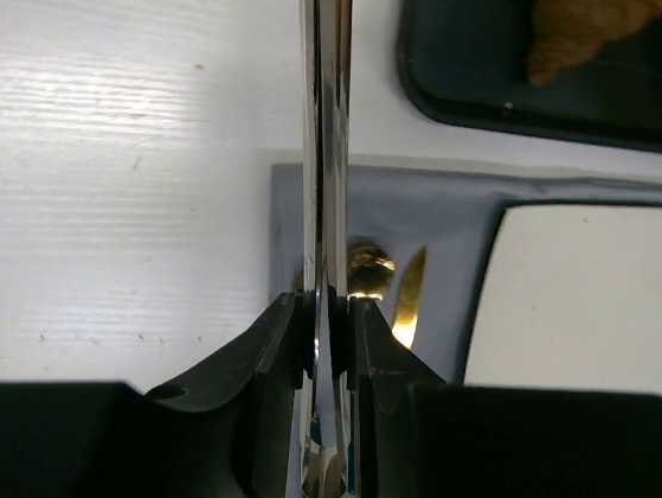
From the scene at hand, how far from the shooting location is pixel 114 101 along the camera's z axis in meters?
0.236

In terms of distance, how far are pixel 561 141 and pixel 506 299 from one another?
109 mm

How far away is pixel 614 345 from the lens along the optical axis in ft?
1.134

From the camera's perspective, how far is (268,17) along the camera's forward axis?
0.241m

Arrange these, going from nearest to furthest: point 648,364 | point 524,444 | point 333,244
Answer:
point 524,444, point 333,244, point 648,364

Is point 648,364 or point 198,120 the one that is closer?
point 198,120

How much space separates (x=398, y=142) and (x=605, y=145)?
14.0 centimetres

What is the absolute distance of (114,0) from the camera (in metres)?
0.225

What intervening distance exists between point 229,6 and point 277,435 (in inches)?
8.39

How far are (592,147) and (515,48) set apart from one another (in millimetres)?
88

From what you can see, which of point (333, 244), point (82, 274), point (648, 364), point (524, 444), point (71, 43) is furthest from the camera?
point (648, 364)

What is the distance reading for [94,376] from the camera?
272 mm

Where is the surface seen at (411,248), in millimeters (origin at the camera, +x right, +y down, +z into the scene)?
(51, 0, 293)

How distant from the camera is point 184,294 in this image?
0.271 metres

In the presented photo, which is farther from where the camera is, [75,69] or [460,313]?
[460,313]

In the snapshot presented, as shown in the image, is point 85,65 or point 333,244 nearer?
point 333,244

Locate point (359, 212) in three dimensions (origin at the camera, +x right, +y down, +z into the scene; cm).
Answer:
(1.7, -2.1, 27.1)

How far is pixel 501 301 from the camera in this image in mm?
307

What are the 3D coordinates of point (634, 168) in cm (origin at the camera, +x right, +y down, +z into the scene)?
(21.1, -5.6, 31.7)

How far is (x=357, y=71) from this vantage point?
0.849 feet

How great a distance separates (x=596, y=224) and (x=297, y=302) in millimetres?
253

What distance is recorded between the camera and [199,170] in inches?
10.03

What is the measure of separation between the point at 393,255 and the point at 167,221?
0.135 meters
